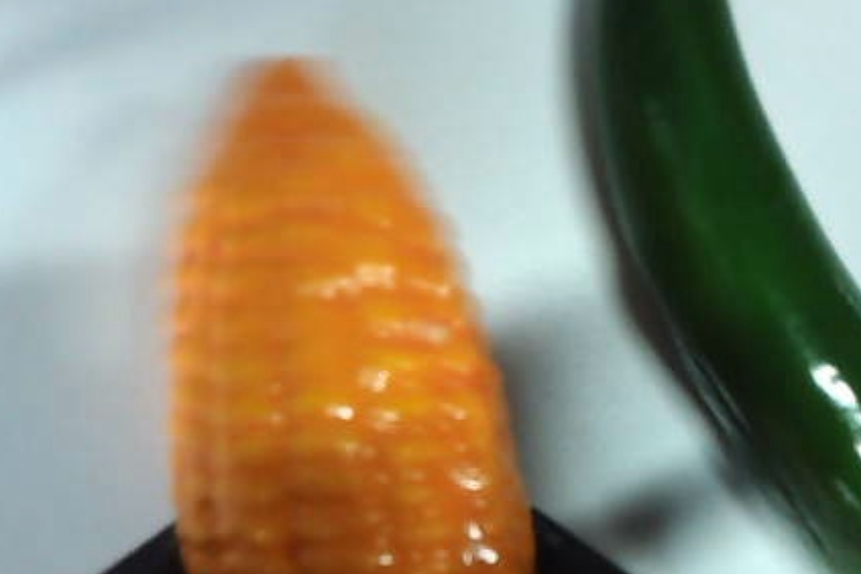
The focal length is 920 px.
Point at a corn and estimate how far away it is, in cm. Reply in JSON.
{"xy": [347, 477], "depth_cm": 9.7}
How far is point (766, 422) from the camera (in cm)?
13.5
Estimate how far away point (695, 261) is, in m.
0.133
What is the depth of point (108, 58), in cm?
13.7
